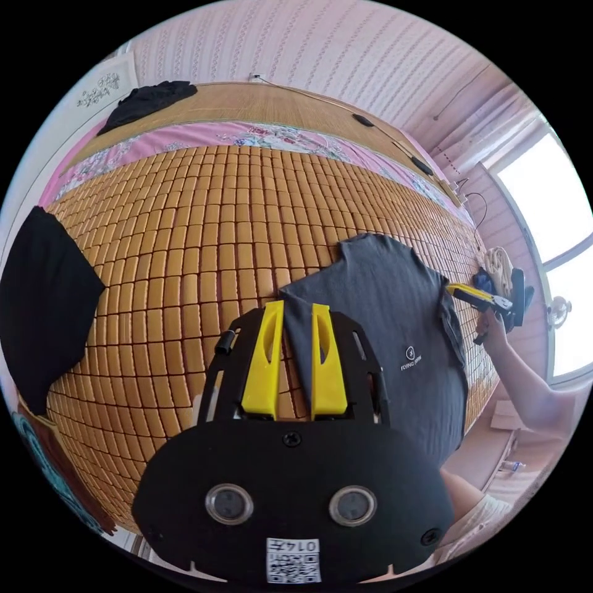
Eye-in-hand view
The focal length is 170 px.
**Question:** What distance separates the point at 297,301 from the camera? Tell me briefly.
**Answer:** Depth: 9.5 inches.

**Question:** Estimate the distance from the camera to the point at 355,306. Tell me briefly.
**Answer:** Roughly 10.8 inches.

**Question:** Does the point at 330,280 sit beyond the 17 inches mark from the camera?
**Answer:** no

